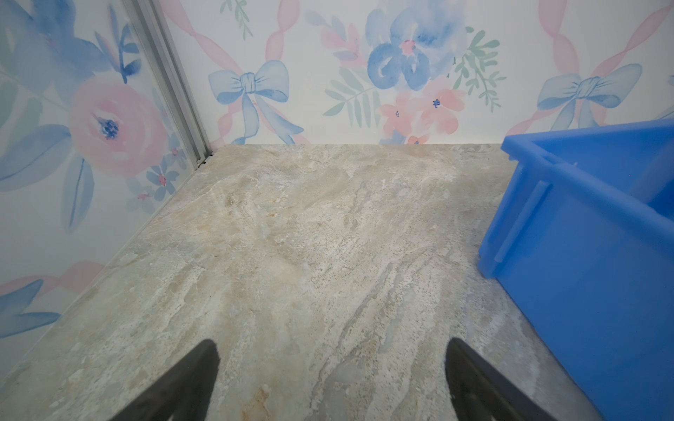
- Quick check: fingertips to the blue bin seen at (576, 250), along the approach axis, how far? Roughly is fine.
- approximately 2 in
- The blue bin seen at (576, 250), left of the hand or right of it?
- right
